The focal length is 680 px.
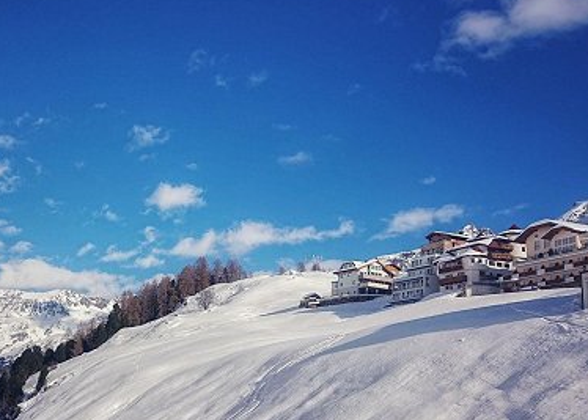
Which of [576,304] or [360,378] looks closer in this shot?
[360,378]

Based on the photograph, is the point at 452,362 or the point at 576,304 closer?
the point at 452,362

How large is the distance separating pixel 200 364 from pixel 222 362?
15.0ft

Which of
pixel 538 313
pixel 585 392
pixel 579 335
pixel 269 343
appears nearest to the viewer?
pixel 585 392

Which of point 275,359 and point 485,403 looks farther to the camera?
point 275,359

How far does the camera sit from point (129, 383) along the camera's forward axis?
243ft

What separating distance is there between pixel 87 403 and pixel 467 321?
42.1 meters

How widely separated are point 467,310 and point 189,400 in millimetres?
29845

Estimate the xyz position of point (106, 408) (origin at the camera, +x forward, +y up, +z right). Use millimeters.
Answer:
(69418, -21237, -20055)

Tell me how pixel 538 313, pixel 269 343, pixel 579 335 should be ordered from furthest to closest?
1. pixel 269 343
2. pixel 538 313
3. pixel 579 335

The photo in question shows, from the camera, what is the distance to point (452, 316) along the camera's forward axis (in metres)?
67.6

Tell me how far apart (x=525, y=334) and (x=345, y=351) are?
48.9ft

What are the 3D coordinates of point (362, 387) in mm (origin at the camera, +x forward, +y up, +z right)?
(48998, -12823, 4808)

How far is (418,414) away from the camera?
42176 mm

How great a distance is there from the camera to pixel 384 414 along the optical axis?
143 ft

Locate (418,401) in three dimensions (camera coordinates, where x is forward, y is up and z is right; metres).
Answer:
(43.90, -12.29, 7.85)

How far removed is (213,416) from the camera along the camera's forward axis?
2180 inches

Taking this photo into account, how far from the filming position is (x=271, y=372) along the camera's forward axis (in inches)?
2390

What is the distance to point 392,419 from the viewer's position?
4261 cm

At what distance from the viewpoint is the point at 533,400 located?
131 ft

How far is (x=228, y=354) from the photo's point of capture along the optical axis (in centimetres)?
7408

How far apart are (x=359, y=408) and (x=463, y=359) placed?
8.51 metres

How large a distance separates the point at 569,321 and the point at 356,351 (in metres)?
16.2
